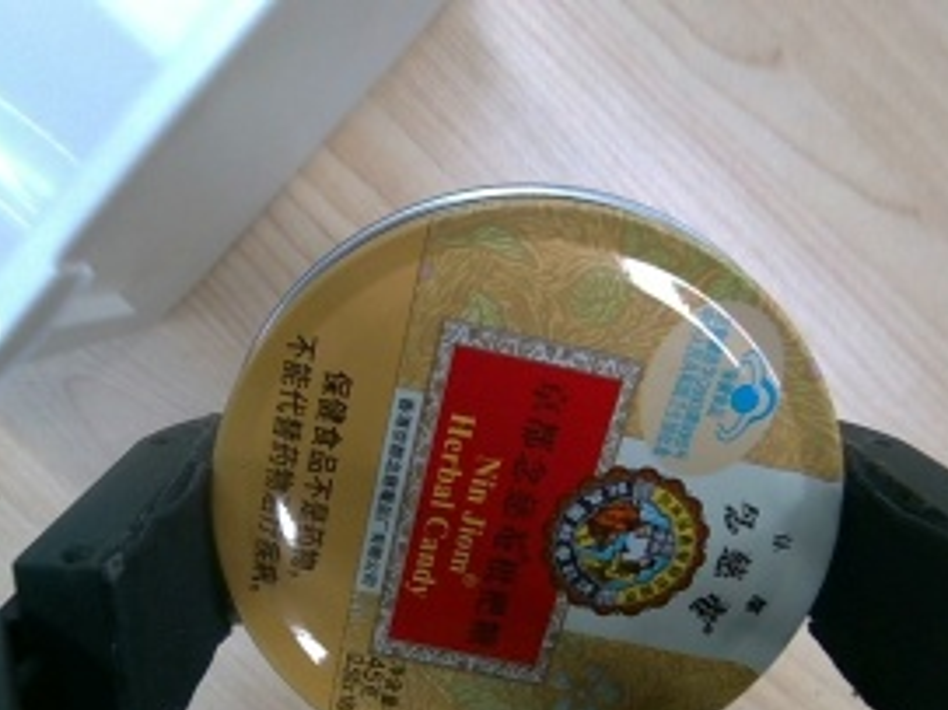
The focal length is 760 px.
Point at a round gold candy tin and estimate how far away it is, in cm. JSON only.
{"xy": [529, 452], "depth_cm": 7.9}
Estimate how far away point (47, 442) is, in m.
0.245
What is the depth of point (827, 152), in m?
0.230
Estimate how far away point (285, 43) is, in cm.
14.0
